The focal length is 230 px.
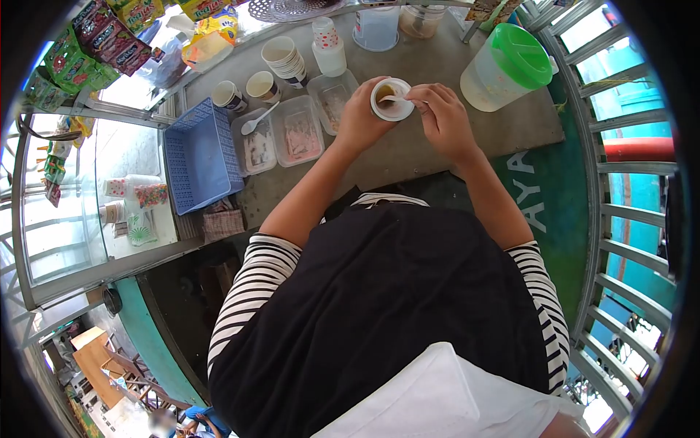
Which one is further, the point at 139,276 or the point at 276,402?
the point at 139,276

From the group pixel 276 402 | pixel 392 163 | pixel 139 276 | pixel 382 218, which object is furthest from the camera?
pixel 139 276

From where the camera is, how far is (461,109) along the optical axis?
0.776 ft

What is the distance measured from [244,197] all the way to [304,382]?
531 mm

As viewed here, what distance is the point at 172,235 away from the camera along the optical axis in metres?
0.505

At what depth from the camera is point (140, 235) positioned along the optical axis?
1.612ft

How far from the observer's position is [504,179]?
100.0cm

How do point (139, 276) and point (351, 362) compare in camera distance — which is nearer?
point (351, 362)

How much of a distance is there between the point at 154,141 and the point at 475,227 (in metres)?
0.816

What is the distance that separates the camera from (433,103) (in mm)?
237

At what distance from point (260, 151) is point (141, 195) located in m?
0.356

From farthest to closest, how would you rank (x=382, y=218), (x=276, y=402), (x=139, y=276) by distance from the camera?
1. (x=139, y=276)
2. (x=382, y=218)
3. (x=276, y=402)

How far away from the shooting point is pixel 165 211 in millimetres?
502

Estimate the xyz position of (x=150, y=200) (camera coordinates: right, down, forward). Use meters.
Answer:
(-0.507, -0.068, 0.431)

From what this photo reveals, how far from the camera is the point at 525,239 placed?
28.2 cm

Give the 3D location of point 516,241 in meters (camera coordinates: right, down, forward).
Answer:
(0.288, 0.026, 0.286)

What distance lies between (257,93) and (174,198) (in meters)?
0.370

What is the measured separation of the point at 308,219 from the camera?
14.68 inches

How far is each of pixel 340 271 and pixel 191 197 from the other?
23.48 inches

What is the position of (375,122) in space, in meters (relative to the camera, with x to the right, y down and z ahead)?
(0.055, -0.165, 0.327)

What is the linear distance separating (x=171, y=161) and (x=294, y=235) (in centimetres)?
49.5

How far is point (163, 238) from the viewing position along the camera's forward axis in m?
0.515
